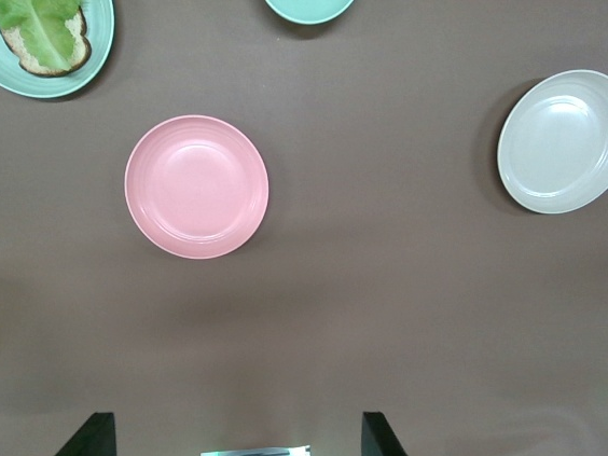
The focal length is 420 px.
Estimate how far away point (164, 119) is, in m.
0.573
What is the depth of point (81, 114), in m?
0.565
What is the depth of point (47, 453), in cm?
72.1
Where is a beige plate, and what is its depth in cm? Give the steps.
Location: (556, 141)
Opposite edges: (551, 76), (551, 213)
Apparent span = 213 - 76 = 137 px
Actual span ≈ 19.4 cm
Depth = focal length · actual span / apparent span = 420 · 19.4 / 137 = 59.5 cm
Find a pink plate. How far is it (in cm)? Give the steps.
Location: (197, 187)
Opposite edges: (124, 187), (268, 187)
Apparent span = 268 - 124 = 144 px
Actual span ≈ 19.9 cm
Depth = focal length · actual span / apparent span = 420 · 19.9 / 144 = 58.0 cm
